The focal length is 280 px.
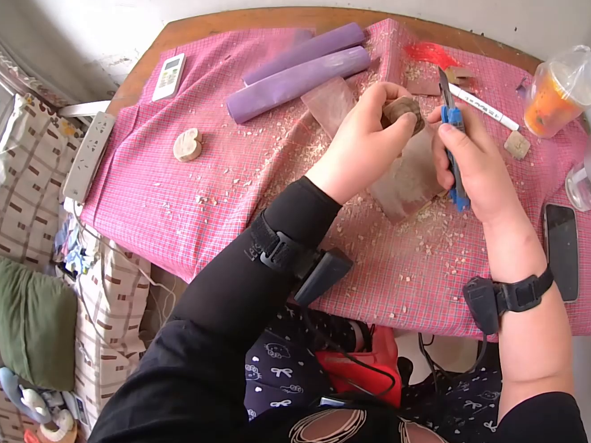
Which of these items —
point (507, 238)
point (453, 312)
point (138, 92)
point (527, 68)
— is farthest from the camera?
point (138, 92)

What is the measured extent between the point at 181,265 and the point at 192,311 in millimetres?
114

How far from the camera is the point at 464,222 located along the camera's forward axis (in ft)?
1.004

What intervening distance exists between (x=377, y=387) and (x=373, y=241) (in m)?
0.324

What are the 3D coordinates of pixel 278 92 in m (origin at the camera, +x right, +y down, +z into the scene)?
(-0.030, -0.192, 0.379)

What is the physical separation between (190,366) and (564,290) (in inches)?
18.98

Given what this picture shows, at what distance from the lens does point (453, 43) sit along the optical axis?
0.397 meters

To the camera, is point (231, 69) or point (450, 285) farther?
point (231, 69)

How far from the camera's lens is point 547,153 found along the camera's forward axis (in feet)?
0.983

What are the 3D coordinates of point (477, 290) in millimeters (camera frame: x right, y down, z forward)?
(192, 76, 240)

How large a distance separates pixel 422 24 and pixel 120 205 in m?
0.697

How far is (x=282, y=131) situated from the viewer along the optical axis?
39.1 centimetres

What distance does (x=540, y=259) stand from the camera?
0.666 ft

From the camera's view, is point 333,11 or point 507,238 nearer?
point 507,238

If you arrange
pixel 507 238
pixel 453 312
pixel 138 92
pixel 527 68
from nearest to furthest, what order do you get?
pixel 507 238, pixel 453 312, pixel 527 68, pixel 138 92

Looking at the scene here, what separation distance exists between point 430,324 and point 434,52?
0.464 meters

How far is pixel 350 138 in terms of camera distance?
0.814 feet

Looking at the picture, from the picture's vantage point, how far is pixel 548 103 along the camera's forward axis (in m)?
0.245

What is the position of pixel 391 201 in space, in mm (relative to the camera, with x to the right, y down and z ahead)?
(120, -25, 329)

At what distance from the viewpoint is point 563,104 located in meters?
0.211

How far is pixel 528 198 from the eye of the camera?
0.291 meters

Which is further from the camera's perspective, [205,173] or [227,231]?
[205,173]

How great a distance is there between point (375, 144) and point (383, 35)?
295mm
